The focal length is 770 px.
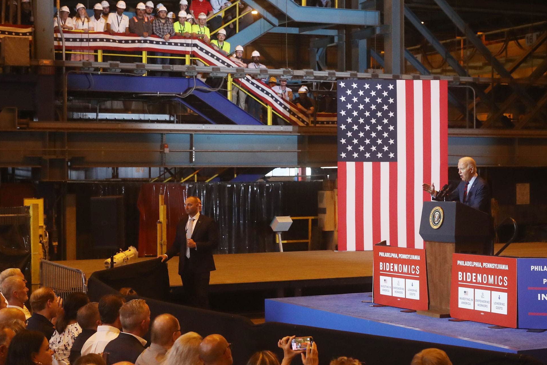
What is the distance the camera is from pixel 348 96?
1619 centimetres

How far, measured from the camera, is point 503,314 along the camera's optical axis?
8522 millimetres

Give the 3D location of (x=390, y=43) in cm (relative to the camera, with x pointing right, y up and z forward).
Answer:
(329, 390, 2162)

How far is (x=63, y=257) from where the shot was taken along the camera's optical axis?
19.1 m

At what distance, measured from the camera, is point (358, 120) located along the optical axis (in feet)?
52.2

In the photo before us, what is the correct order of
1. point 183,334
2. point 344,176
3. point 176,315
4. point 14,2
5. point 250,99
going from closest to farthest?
point 183,334
point 176,315
point 344,176
point 14,2
point 250,99

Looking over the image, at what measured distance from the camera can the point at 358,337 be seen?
20.5 ft

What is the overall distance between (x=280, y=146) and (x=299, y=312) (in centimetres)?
946

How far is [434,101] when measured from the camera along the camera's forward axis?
15.7 metres

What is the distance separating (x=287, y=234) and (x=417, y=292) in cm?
1272

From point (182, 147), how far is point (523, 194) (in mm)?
11570

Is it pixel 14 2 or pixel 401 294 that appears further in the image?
pixel 14 2

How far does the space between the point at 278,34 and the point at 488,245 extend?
23.7 m

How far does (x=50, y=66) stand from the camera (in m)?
18.0

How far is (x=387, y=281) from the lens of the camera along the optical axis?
10101 mm

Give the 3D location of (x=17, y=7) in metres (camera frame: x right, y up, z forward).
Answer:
(-6.24, 4.27, 18.92)

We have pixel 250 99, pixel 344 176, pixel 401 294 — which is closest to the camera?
pixel 401 294

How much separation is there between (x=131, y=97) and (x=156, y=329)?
57.7 feet

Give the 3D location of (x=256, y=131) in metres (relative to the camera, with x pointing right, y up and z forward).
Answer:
(-0.43, 1.27, 19.37)

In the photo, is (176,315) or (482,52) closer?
(176,315)

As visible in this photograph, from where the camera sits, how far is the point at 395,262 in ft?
32.4

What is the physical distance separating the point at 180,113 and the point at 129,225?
7.73 meters

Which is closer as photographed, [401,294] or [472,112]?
[401,294]
